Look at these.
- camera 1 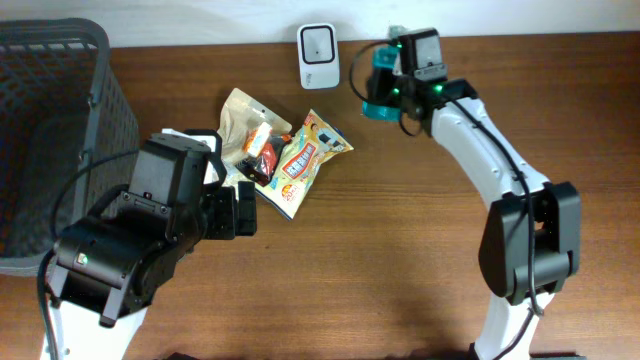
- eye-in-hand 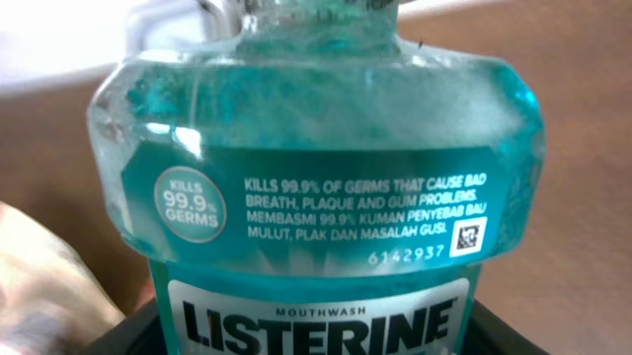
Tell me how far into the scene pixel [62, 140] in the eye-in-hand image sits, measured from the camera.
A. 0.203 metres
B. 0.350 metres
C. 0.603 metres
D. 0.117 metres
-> B.
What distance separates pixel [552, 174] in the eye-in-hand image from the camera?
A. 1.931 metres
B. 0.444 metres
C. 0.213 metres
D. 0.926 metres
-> C.
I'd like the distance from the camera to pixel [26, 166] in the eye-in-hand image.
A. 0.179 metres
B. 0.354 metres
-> B.
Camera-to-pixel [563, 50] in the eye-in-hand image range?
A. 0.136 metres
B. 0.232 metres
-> B.
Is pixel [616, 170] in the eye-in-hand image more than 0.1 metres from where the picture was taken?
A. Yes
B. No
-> A.
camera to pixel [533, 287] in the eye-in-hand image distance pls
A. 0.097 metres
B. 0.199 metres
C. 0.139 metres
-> B.
